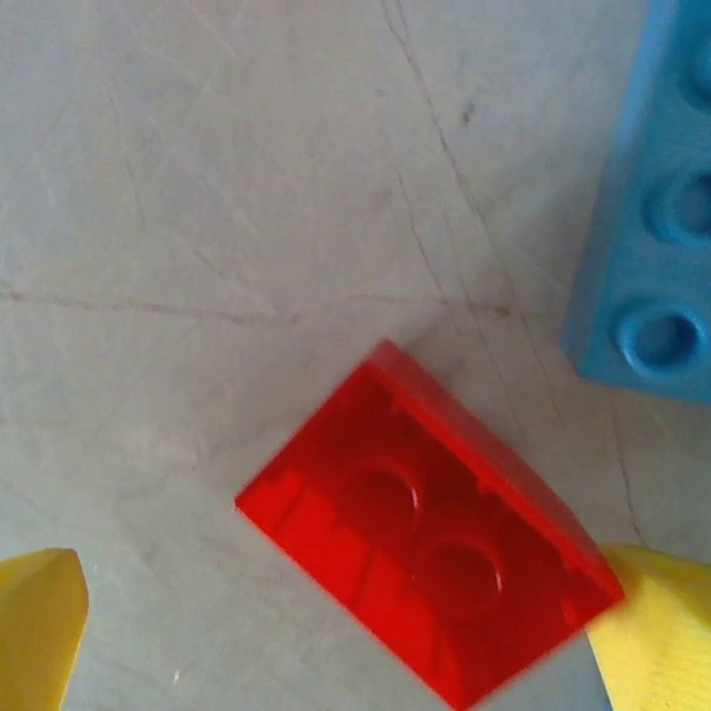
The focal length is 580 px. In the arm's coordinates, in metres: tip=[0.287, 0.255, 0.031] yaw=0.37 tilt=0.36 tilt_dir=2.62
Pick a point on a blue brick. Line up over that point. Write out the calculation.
Blue brick: at (699, 252)
Going straight down, the gripper lands at: (331, 577)
Gap right in the image ≈ 0.046 m
Gap up in the image ≈ 0.050 m
Image right, in the arm's axes = (cos(yaw), sin(yaw)) = (cos(0.37), sin(0.37)) = (0.932, 0.362)
Image up, in the arm's axes = (-sin(yaw), cos(yaw)) = (-0.362, 0.932)
Move = gap right * image right + gap up * image up = 0.046 * (0.932, 0.362) + 0.050 * (-0.362, 0.932) = (0.025, 0.063) m
New position = tip + move = (0.287, 0.255) + (0.025, 0.063) = (0.312, 0.318) m
Distance to move = sqrt(0.025^2 + 0.063^2) = 0.068 m
Lined up already (within 0.02 m)? 0.068 >= 0.02, so no
